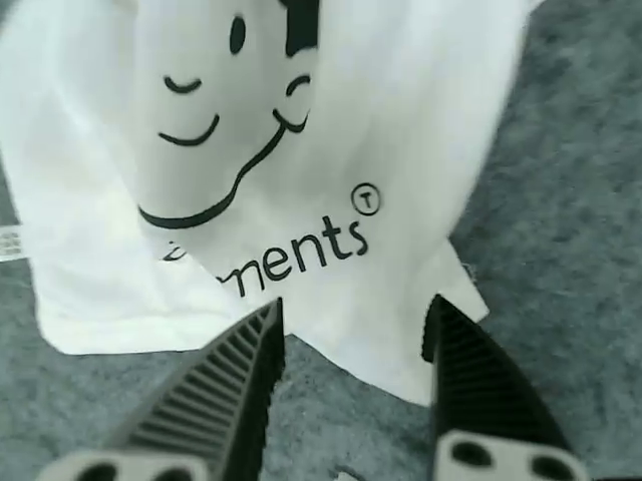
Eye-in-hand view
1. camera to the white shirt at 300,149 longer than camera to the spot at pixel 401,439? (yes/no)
no
